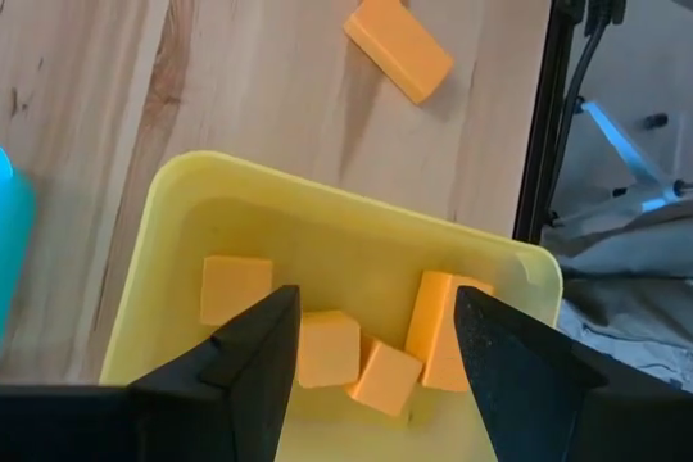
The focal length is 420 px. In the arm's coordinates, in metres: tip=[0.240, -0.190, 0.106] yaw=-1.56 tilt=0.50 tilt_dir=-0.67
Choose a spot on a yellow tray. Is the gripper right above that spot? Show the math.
Yellow tray: at (350, 248)
Going straight down, the gripper lands at: (292, 276)
Gap right in the image ≈ 0.033 m
Gap up in the image ≈ 0.016 m
Image right, in the arm's axes = (cos(yaw), sin(yaw)) = (cos(-1.56), sin(-1.56)) = (0.011, -1.000)
Image up, in the arm's axes = (-sin(yaw), cos(yaw)) = (1.000, 0.011)
Move = gap right * image right + gap up * image up = 0.033 * (0.011, -1.000) + 0.016 * (1.000, 0.011) = (0.016, -0.033) m
Target = tip + move = (0.240, -0.190) + (0.016, -0.033) = (0.256, -0.223) m
Distance to move = sqrt(0.016^2 + (-0.033)^2) = 0.037 m
Lined up (within 0.02 m)? 0.037 >= 0.02, so no
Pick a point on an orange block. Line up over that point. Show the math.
Orange block: at (331, 329)
Going straight down, the gripper lands at: (292, 276)
Gap right in the image ≈ 0.014 m
Gap up in the image ≈ -0.024 m
Image right, in the arm's axes = (cos(yaw), sin(yaw)) = (cos(-1.56), sin(-1.56)) = (0.011, -1.000)
Image up, in the arm's axes = (-sin(yaw), cos(yaw)) = (1.000, 0.011)
Move = gap right * image right + gap up * image up = 0.014 * (0.011, -1.000) + (-0.024) * (1.000, 0.011) = (-0.024, -0.014) m
Target = tip + move = (0.240, -0.190) + (-0.024, -0.014) = (0.216, -0.204) m
Distance to move = sqrt((-0.024)^2 + (-0.014)^2) = 0.028 m
Lined up to begin with (within 0.02 m)? 0.028 >= 0.02, so no
